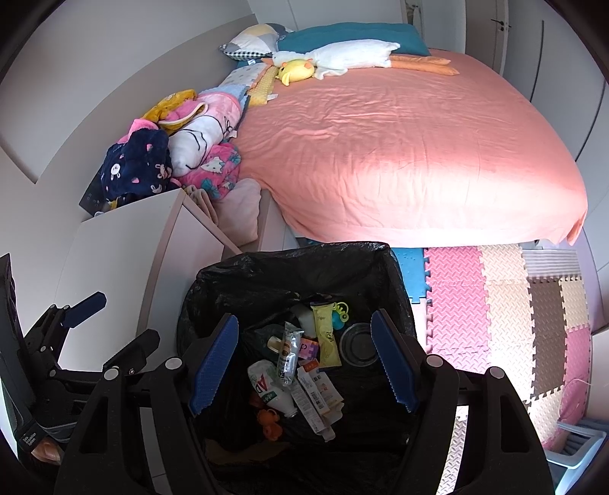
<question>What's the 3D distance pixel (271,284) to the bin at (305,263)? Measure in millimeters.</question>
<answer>Close to 93 mm.</answer>
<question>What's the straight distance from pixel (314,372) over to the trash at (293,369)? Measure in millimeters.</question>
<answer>Around 50 mm, point to point.</answer>
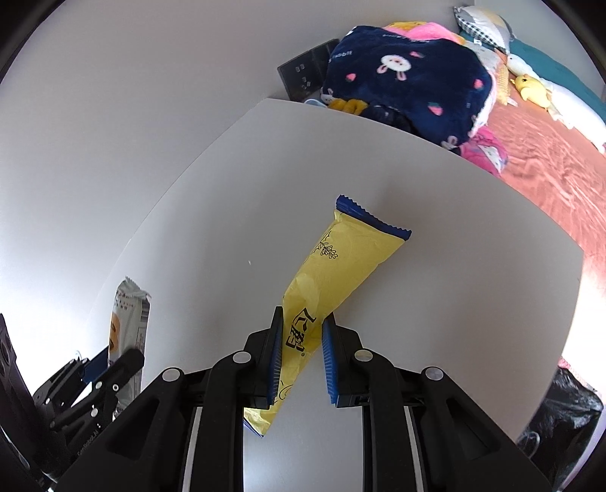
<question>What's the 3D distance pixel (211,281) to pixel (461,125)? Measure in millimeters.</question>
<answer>Close to 389 mm.</answer>
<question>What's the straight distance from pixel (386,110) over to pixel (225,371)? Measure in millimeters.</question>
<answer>Around 381 mm, point to point.</answer>
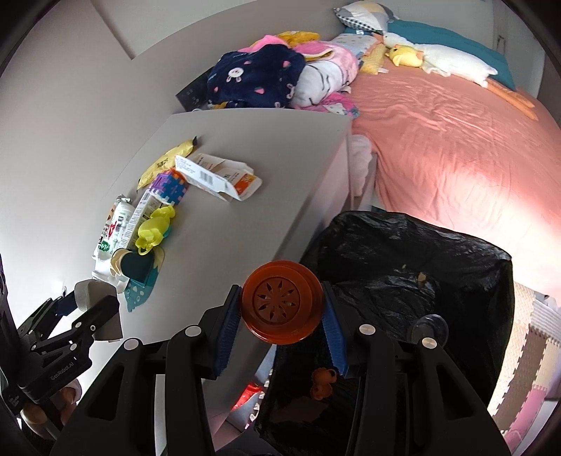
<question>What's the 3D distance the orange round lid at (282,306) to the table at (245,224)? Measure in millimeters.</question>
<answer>Close to 153 mm.</answer>
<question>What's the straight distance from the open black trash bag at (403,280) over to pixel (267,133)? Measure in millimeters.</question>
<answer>Around 398 mm, point to point.</answer>
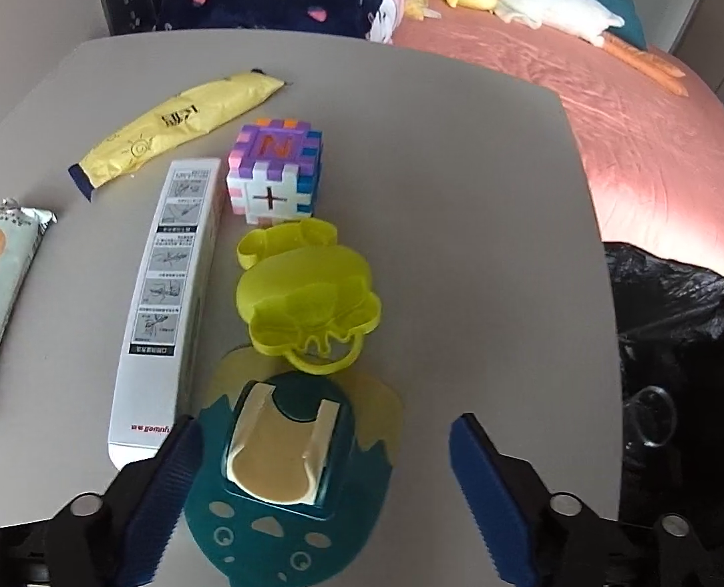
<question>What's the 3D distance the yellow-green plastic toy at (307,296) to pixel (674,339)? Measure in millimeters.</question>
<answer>Close to 513 mm.</answer>
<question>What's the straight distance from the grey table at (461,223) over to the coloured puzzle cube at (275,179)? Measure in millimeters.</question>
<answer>Around 103 mm, point to point.</answer>
